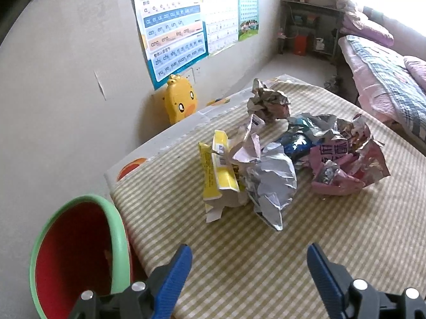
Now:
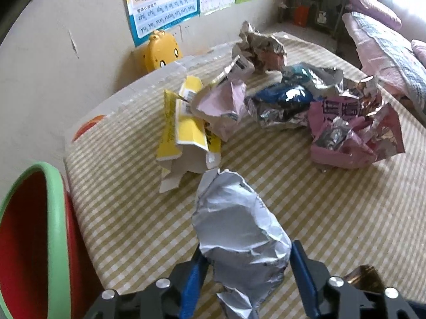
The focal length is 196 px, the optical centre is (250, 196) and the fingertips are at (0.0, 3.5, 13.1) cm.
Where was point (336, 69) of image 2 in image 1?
[330, 114]
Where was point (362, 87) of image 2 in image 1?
[350, 128]
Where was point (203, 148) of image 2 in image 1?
[236, 190]
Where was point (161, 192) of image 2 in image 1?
[208, 222]
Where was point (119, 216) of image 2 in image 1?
[172, 239]
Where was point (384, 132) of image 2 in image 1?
[371, 161]
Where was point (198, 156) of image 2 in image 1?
[233, 196]
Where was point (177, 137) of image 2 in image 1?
[218, 184]
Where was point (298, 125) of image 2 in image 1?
[302, 166]
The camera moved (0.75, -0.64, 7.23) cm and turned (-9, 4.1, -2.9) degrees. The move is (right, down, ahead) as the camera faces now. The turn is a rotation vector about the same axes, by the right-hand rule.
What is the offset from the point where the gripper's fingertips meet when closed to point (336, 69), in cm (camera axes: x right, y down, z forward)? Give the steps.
In image 1: (330, 114)
Lens distortion: too large to triangulate
Depth by eye ≈ 19.6 cm
Right of the camera ≈ 11.0 cm
Down from the camera ≈ -16.4 cm
Offset = (right, down, depth) − fingertips = (11.0, -16.4, 19.6) − (0.0, 3.5, 13.1) = (11.0, -19.9, 6.5) cm
Is that point where the fingertips would close? no
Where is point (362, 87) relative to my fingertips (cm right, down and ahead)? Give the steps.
In image 1: (350, 128)
Lens distortion: too large to triangulate
Depth by eye ≈ 17.6 cm
Right of the camera ≈ 13.2 cm
Down from the camera ≈ -12.8 cm
Offset = (right, down, depth) − fingertips = (13.2, -12.8, 17.6) − (0.0, 3.5, 13.1) = (13.2, -16.3, 4.5) cm
Is that point where the fingertips would close? no
